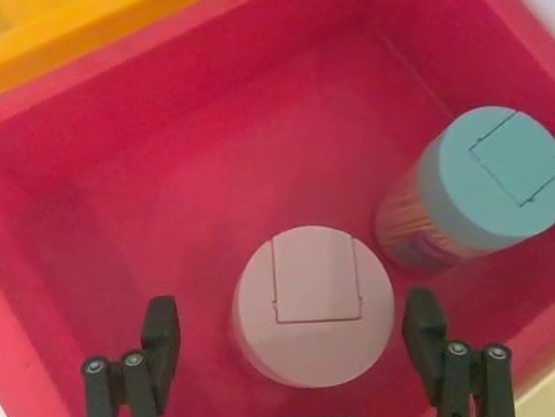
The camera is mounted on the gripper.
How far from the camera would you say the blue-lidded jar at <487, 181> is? About 18.4 cm.
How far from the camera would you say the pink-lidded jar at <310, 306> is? About 16.3 cm.
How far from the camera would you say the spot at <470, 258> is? About 21.2 cm.
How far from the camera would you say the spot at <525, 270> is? About 25.2 cm.
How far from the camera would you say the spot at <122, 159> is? About 25.2 cm.
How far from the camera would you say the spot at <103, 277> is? About 23.7 cm.
